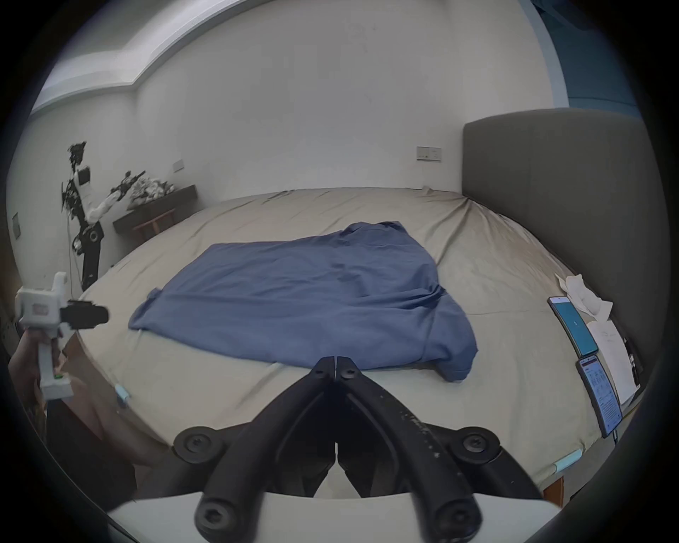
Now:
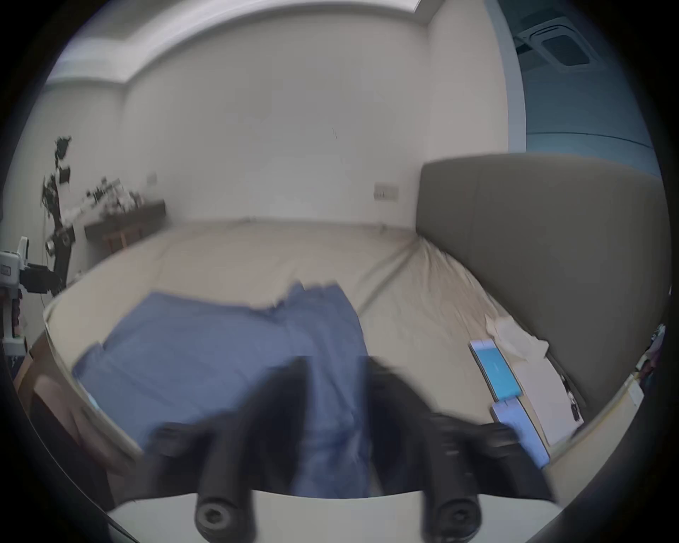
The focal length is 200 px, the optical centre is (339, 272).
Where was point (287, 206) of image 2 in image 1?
[326, 173]
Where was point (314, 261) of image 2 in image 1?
[369, 220]
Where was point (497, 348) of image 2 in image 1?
[572, 305]
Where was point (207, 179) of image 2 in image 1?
[238, 155]
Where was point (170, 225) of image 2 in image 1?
[203, 207]
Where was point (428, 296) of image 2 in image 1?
[497, 252]
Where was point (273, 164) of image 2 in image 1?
[307, 132]
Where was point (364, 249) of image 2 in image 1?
[418, 208]
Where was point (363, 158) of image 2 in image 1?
[401, 120]
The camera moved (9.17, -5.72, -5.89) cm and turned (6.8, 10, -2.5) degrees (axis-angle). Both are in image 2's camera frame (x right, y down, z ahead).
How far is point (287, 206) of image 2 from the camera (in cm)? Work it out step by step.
Match in image 1: (326, 173)
Lens distortion: too large to triangulate
Estimated depth: about 141.8 cm
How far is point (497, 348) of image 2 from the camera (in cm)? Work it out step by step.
Match in image 1: (572, 305)
Lens distortion: too large to triangulate
Estimated depth: about 37.8 cm
